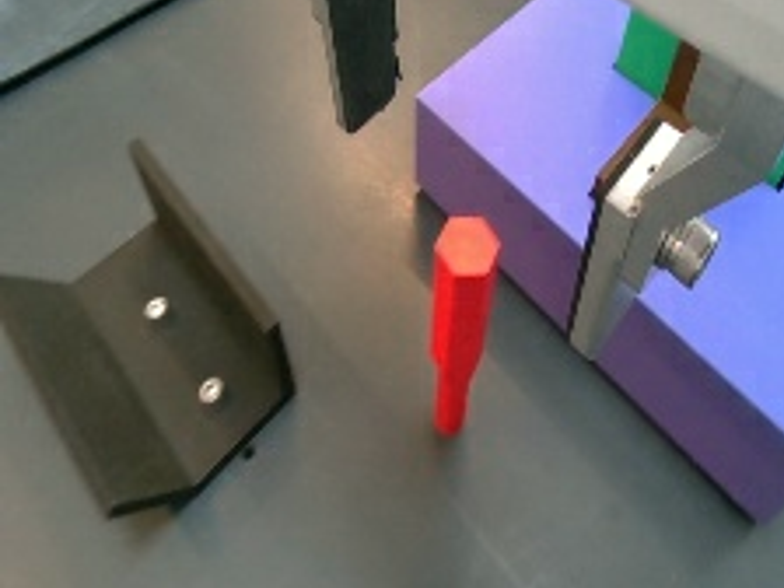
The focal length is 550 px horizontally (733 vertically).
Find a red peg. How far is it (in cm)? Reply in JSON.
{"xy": [467, 250], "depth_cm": 19.0}
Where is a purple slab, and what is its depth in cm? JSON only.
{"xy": [761, 372], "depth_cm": 22.8}
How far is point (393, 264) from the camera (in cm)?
31.1
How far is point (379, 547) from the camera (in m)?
0.243
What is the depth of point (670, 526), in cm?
25.3
